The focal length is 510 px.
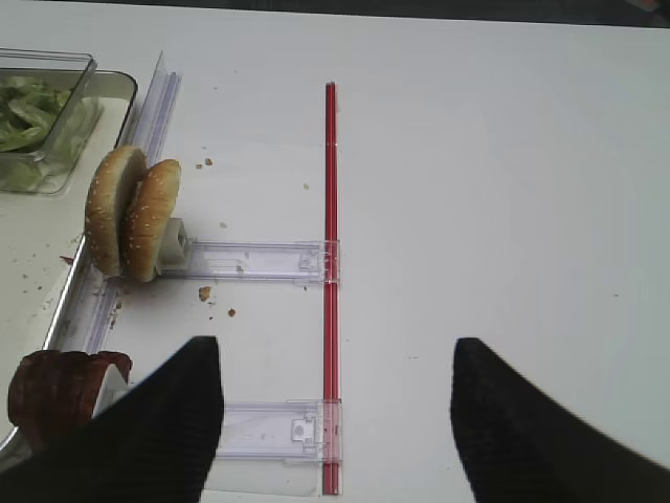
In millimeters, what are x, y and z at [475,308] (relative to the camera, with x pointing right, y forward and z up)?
(104, 387, -55)

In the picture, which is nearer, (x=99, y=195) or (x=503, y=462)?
(x=503, y=462)

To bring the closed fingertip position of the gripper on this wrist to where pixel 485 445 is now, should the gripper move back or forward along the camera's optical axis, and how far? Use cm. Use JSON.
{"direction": "back", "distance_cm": 2.3}

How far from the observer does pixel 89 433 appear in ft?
0.256

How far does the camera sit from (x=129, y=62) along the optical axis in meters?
0.545

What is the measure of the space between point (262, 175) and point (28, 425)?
0.261 meters

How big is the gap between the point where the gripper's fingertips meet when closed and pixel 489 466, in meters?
0.038

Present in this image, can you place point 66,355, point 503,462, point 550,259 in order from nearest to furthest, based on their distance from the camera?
point 503,462 < point 66,355 < point 550,259

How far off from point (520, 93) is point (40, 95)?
46.9 centimetres

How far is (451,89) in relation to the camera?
21.70 inches

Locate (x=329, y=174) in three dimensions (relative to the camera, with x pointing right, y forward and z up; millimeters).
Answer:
(-8, 461, 55)

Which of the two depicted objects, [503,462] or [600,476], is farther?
[503,462]

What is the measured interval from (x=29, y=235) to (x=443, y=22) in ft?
1.673

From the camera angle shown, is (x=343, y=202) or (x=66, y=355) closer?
(x=66, y=355)

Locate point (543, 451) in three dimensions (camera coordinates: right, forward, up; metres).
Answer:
(0.029, 0.073, -0.030)

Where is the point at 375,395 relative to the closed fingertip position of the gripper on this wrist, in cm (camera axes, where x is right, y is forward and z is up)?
(2.5, 22.2, -7.3)

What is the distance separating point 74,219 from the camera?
1.352 feet

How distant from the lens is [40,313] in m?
0.359

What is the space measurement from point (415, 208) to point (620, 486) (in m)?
0.386

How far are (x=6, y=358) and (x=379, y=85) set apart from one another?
0.414 metres

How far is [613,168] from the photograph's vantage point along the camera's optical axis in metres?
0.493

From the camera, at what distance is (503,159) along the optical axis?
1.606 ft

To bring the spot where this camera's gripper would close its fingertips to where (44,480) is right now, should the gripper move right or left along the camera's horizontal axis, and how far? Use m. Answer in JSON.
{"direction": "left", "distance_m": 0.037}

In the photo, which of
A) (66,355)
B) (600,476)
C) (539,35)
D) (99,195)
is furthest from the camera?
(539,35)

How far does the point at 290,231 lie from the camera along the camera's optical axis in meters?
0.417

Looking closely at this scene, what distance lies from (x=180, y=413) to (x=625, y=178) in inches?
19.72

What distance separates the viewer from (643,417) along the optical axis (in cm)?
34.5
